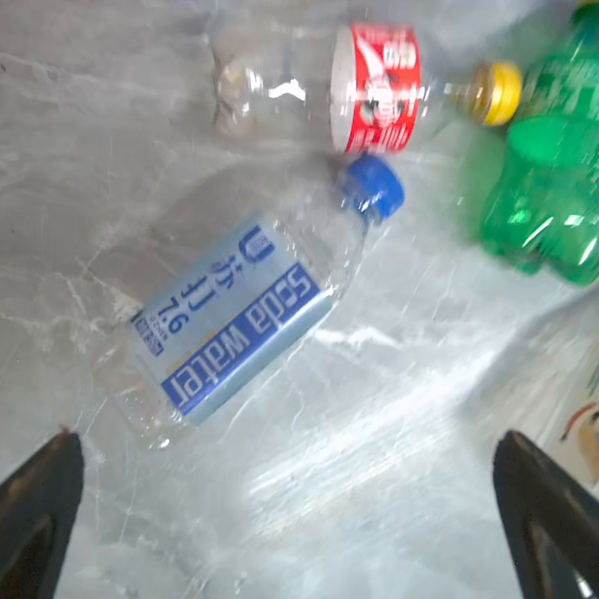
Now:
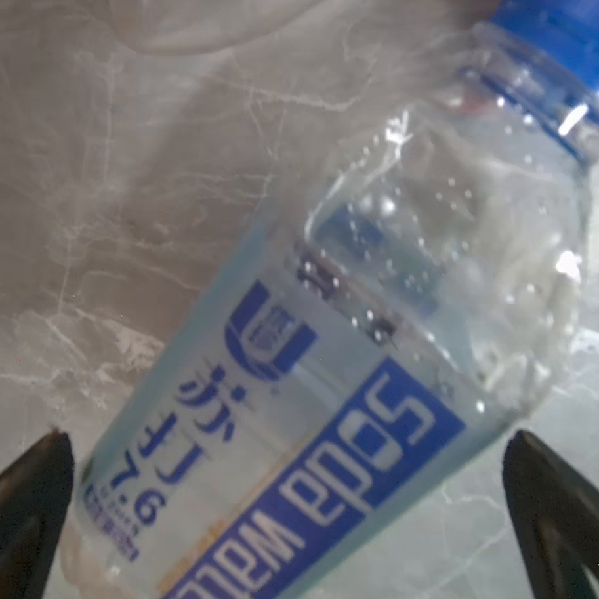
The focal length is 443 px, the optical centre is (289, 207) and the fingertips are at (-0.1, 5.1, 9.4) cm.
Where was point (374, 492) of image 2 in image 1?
[284, 317]
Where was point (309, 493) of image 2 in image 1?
[257, 316]
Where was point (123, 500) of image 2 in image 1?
[163, 321]
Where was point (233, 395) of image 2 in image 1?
[236, 268]
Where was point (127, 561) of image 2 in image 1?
[154, 356]
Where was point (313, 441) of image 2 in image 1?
[264, 291]
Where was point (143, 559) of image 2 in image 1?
[164, 354]
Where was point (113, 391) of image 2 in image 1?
[95, 338]
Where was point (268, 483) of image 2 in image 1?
[240, 311]
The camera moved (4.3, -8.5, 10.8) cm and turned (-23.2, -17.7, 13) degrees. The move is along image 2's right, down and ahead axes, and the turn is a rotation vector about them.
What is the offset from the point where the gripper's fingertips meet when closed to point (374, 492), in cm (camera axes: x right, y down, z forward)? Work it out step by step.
Same point in image 1: (284, 317)
Lens distortion: small
Without the rotation = (284, 317) rotated by (23.2, 17.7, -13) degrees = (430, 118)
Shift in y = 118 − 492 = -374 px
Pixels from centre = 118 − 207 = -89 px
Depth = (focal length × move down − pixels from centre × move ahead) ÷ shift = (443 × (-8.5) − (-89) × 10.8) ÷ (-374) = (-3765.5 − (-961.2)) ÷ (-374) = -2804.3 ÷ (-374) = 7.5 cm
Right of the camera ≈ 1.5 cm
Down from the camera ≈ 4.5 cm
Offset = (right, down, depth) − fingertips = (1.5, 4.5, 7.5) − (-0.1, 5.1, 9.4) = (1.6, -0.6, -1.9) cm
If I closed now, would that point be between the fingertips? maybe
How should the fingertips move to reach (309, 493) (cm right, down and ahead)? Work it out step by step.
Same point in image 1: (257, 316)
Lens distortion: small
Without the rotation = (257, 316) rotated by (23.2, 17.7, -13) degrees = (401, 123)
Shift in y = 123 − 493 = -370 px
Pixels from centre = 123 − 207 = -84 px
Depth = (focal length × move down − pixels from centre × move ahead) ÷ shift = (443 × (-8.5) − (-84) × 10.8) ÷ (-370) = (-3765.5 − (-907.2)) ÷ (-370) = -2858.3 ÷ (-370) = 7.7 cm
Right of the camera ≈ 0.4 cm
Down from the camera ≈ 4.7 cm
Offset = (right, down, depth) − fingertips = (0.4, 4.7, 7.7) − (-0.1, 5.1, 9.4) = (0.5, -0.4, -1.7) cm
If I closed now, would that point be between the fingertips? maybe
